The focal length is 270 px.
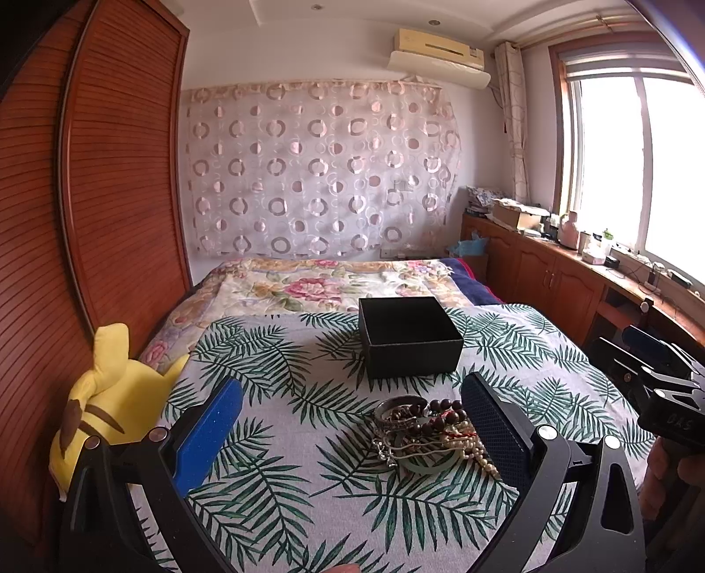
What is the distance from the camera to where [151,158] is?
0.775 m

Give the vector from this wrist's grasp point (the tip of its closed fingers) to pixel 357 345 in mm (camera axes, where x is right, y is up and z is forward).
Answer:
(9, -36, 285)

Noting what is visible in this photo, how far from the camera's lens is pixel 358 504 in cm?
19.4

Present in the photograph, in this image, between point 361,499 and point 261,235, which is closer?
point 361,499

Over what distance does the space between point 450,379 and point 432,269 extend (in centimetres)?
126.0

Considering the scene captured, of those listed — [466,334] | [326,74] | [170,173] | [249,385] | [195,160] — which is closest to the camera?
[249,385]

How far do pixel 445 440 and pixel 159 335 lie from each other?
0.948 metres

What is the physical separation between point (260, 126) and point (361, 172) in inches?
35.23

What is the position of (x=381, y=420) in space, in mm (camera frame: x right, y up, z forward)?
(31, -129, 269)

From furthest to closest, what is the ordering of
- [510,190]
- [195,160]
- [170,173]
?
[510,190], [195,160], [170,173]

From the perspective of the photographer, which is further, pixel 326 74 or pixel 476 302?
pixel 326 74

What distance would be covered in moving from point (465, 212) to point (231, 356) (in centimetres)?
236.9

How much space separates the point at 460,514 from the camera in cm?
17.5

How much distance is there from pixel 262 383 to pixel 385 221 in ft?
6.722

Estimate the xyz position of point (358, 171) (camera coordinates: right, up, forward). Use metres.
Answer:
(0.047, 1.021, 1.979)

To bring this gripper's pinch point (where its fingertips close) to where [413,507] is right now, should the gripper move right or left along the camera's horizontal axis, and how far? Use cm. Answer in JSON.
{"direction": "right", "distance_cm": 5.6}

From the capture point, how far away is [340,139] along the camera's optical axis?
6.054 feet

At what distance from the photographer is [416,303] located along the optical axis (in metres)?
0.438

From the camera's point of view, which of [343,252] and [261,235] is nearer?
[261,235]

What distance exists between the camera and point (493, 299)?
3.861 ft

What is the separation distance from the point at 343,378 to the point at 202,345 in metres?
0.241

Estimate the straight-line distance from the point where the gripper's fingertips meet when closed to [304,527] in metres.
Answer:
0.171

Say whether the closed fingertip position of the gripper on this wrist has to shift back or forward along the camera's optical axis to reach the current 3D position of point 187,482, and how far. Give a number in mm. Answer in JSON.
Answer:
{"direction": "back", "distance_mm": 73}

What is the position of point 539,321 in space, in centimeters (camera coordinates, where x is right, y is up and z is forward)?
(39.3, -4.6, 47.1)

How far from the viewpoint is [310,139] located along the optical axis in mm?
1817

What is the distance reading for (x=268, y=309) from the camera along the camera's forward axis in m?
1.059

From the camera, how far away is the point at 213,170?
1.792 metres
